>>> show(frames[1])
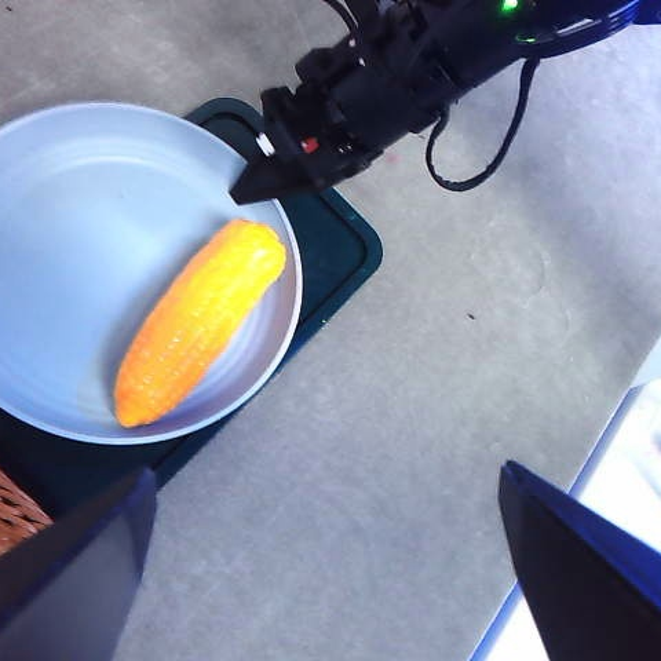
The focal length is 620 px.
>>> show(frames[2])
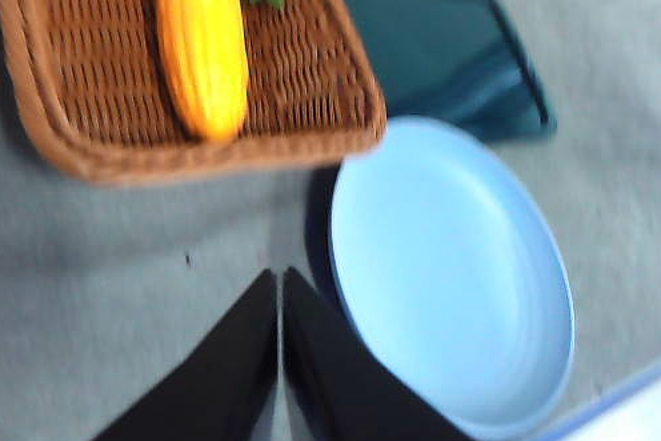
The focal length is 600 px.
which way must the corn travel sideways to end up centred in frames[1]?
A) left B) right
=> B
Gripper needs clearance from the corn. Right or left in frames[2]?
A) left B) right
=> B
